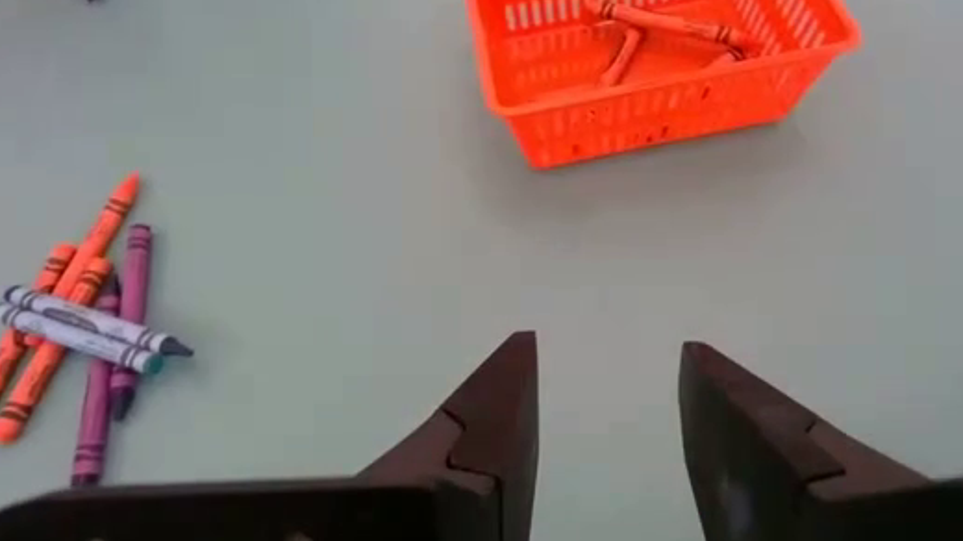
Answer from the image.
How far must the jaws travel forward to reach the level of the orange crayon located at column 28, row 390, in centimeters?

Something like 11.5 centimeters.

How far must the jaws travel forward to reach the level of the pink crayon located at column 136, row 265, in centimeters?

Something like 15.6 centimeters.

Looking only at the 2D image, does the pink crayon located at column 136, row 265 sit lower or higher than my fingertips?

The pink crayon located at column 136, row 265 is higher in the 2D image.

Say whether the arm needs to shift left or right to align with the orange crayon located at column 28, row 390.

Easy: left.

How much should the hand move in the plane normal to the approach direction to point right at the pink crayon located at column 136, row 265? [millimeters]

In the gripper frame, pointing the fingers straight at the pink crayon located at column 136, row 265 calls for a shift of 200 millimeters to the left and 39 millimeters down.

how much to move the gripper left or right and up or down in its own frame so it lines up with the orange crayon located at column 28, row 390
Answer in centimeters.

The gripper should go 22.7 centimeters to the left and 7.9 centimeters down.

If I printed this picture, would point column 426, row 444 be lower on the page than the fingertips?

Yes.

